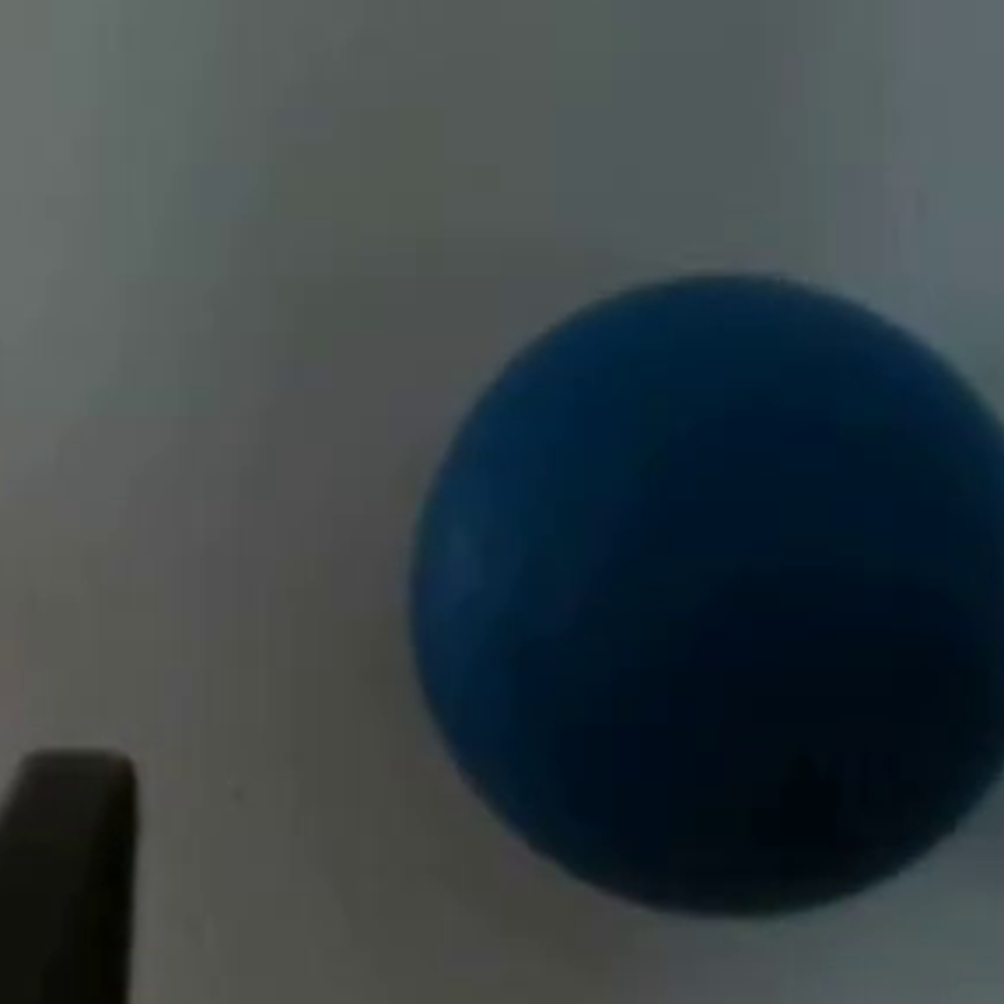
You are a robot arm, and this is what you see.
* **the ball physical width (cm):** 4.2
